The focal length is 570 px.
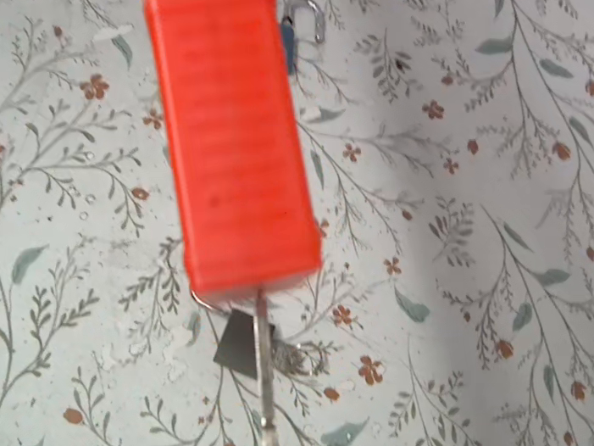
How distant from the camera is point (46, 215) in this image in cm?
34.9

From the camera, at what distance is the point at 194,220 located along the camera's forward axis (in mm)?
82

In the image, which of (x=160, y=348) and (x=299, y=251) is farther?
(x=160, y=348)

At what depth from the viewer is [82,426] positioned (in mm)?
307

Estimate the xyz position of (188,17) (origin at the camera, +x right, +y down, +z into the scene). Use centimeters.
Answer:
(-1.7, -2.9, 8.6)

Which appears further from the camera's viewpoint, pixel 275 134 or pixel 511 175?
pixel 511 175

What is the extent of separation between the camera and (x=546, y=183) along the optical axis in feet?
1.43

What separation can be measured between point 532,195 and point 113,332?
30.9cm

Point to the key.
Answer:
(267, 415)

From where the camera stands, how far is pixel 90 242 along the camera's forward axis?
348mm

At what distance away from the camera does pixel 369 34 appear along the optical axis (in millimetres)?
459

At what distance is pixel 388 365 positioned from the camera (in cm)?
35.5

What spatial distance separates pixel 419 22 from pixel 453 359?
0.855 ft

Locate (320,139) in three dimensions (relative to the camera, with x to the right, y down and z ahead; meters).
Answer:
(0.016, -0.056, 0.411)

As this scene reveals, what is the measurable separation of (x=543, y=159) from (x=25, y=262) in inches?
14.73

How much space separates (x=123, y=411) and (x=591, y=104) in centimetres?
42.1

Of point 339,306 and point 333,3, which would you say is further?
point 333,3

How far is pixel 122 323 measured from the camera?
33.2 cm
